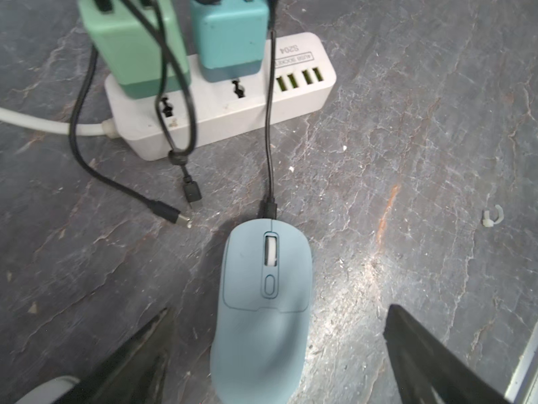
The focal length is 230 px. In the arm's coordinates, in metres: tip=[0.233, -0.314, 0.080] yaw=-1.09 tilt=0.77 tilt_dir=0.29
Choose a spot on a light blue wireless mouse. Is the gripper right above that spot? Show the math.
Light blue wireless mouse: pixel (264, 296)
Spot straight below the gripper: (267, 308)
Error right in the picture ≈ -0.002 m
Error up in the picture ≈ 0.005 m
Picture right, in the arm's axes = (cos(yaw), sin(yaw)) = (cos(-1.09), sin(-1.09)) = (0.462, -0.887)
Picture up, in the arm's axes = (-sin(yaw), cos(yaw)) = (0.887, 0.462)
Move = error right · picture right + error up · picture up = -0.002 · (0.462, -0.887) + 0.005 · (0.887, 0.462) = (0.004, 0.004) m
Target = tip + move = (0.233, -0.314) + (0.004, 0.004) = (0.237, -0.310) m
Length of the move = √(0.004² + 0.004²) = 0.006 m
Lined up (within 0.02 m)? 0.006 < 0.02, so yes
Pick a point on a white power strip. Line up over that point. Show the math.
White power strip: pixel (219, 104)
Spot straight below the gripper: (267, 308)
Error right in the picture ≈ -0.035 m
Error up in the picture ≈ 0.120 m
Picture right, in the arm's axes = (cos(yaw), sin(yaw)) = (cos(-1.09), sin(-1.09)) = (0.462, -0.887)
Picture up, in the arm's axes = (-sin(yaw), cos(yaw)) = (0.887, 0.462)
Move = error right · picture right + error up · picture up = -0.035 · (0.462, -0.887) + 0.120 · (0.887, 0.462) = (0.090, 0.086) m
Target = tip + move = (0.233, -0.314) + (0.090, 0.086) = (0.323, -0.228) m
Length of the move = √(0.090² + 0.086²) = 0.124 m
Lined up to begin with (within 0.02 m)? 0.124 ≥ 0.02, so no
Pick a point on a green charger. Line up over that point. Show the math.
Green charger: pixel (128, 45)
Spot straight below the gripper: (267, 308)
Error right in the picture ≈ -0.076 m
Error up in the picture ≈ 0.118 m
Picture right, in the arm's axes = (cos(yaw), sin(yaw)) = (cos(-1.09), sin(-1.09)) = (0.462, -0.887)
Picture up, in the arm's axes = (-sin(yaw), cos(yaw)) = (0.887, 0.462)
Move = error right · picture right + error up · picture up = -0.076 · (0.462, -0.887) + 0.118 · (0.887, 0.462) = (0.070, 0.122) m
Target = tip + move = (0.233, -0.314) + (0.070, 0.122) = (0.303, -0.192) m
Length of the move = √(0.070² + 0.122²) = 0.141 m
Lined up to begin with (within 0.02 m)? 0.141 ≥ 0.02, so no
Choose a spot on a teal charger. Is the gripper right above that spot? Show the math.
Teal charger: pixel (229, 34)
Spot straight below the gripper: (267, 308)
Error right in the picture ≈ -0.029 m
Error up in the picture ≈ 0.136 m
Picture right, in the arm's axes = (cos(yaw), sin(yaw)) = (cos(-1.09), sin(-1.09)) = (0.462, -0.887)
Picture up, in the arm's axes = (-sin(yaw), cos(yaw)) = (0.887, 0.462)
Move = error right · picture right + error up · picture up = -0.029 · (0.462, -0.887) + 0.136 · (0.887, 0.462) = (0.107, 0.089) m
Target = tip + move = (0.233, -0.314) + (0.107, 0.089) = (0.340, -0.225) m
Length of the move = √(0.107² + 0.089²) = 0.139 m
Lined up (within 0.02 m)? 0.139 ≥ 0.02, so no
